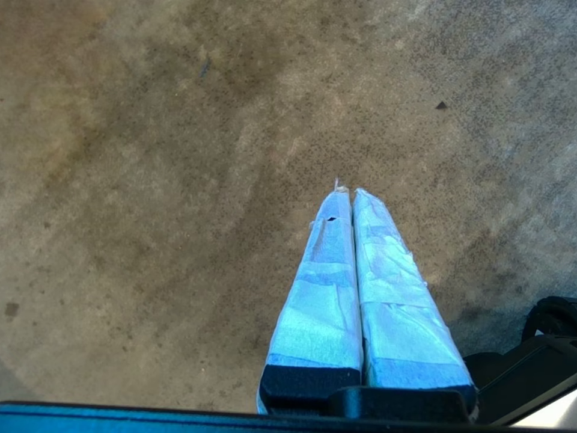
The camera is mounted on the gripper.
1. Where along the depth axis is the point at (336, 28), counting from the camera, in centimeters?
About 50.1 cm.
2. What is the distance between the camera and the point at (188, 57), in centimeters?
About 51.9 cm.
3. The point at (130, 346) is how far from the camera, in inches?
About 22.5 in.
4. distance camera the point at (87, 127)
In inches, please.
About 21.2 in.
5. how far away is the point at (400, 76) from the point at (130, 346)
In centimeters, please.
About 53.3 cm.
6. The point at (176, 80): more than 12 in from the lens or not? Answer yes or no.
Yes.
